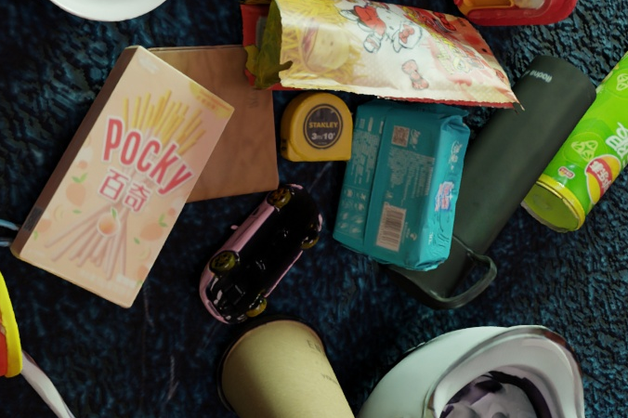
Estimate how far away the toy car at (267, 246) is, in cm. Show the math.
Opposite edges: (308, 192), (210, 315)
Physical span across the line of sight: about 12.1 cm
Span in the image = sqrt((308 - 210)^2 + (315 - 192)^2) = 157 px
Focal length: about 850 px
Distance from the camera = focal length * physical span / span in the image = 850 * 12.1 / 157 = 65.5 cm
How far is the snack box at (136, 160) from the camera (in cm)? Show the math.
Opposite edges: (179, 70), (66, 280)
Physical span across the line of sight: about 16.0 cm
Span in the image = sqrt((179 - 66)^2 + (280 - 70)^2) = 238 px
Distance from the camera = focal length * physical span / span in the image = 850 * 16.0 / 238 = 57.1 cm
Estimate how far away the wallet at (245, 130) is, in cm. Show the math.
Opposite edges: (204, 46), (242, 195)
Physical span across the line of sight: about 11.4 cm
Span in the image = sqrt((242 - 204)^2 + (195 - 46)^2) = 154 px
Distance from the camera = focal length * physical span / span in the image = 850 * 11.4 / 154 = 62.9 cm
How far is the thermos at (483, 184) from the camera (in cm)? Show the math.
Opposite edges: (577, 67), (422, 301)
Physical span across the line of sight: about 24.6 cm
Span in the image = sqrt((577 - 422)^2 + (301 - 67)^2) = 281 px
Distance from the camera = focal length * physical span / span in the image = 850 * 24.6 / 281 = 74.4 cm
